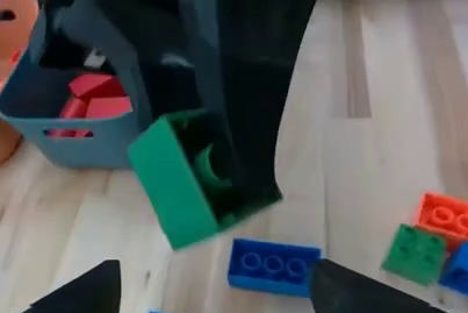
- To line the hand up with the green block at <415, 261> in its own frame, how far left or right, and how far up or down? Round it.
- Shift 15 centimeters right and 6 centimeters down.
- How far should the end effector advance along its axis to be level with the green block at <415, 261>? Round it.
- Still 14 centimeters.
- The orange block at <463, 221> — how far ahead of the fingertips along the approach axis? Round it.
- Estimated 16 centimeters.
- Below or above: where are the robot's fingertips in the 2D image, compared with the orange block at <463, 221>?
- In the 2D image, the robot's fingertips are below the orange block at <463, 221>.
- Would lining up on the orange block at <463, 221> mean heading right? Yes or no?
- Yes
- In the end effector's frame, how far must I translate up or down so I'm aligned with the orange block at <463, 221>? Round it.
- It's 4 centimeters down.
